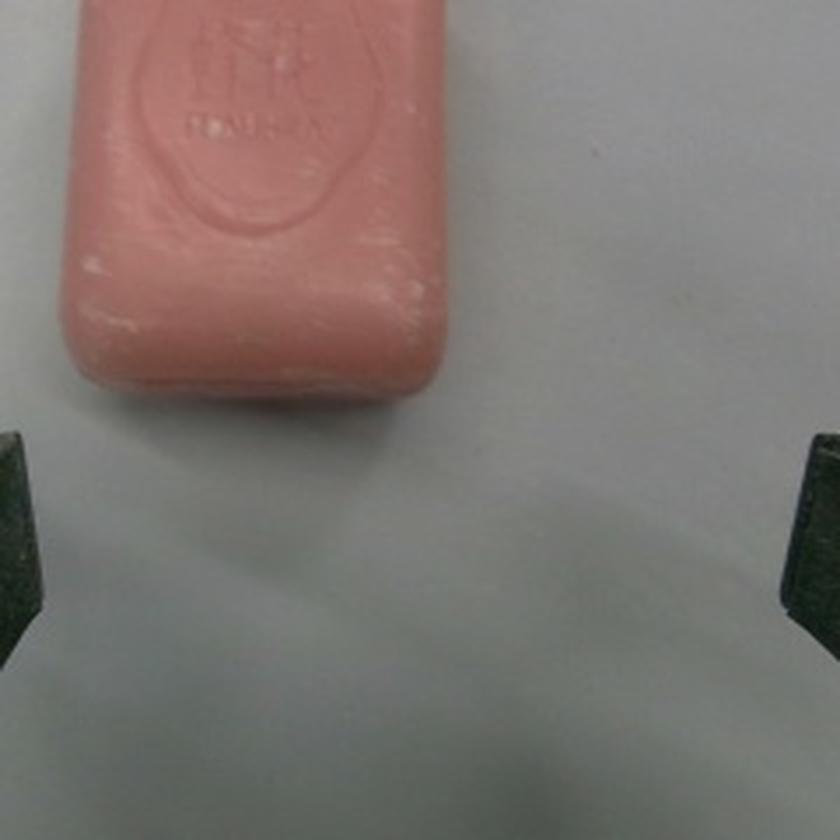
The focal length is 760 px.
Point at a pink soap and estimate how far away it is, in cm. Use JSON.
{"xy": [253, 194], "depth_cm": 9.7}
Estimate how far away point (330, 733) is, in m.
0.11
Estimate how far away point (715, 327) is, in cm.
12.3
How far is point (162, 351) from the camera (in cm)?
9.7
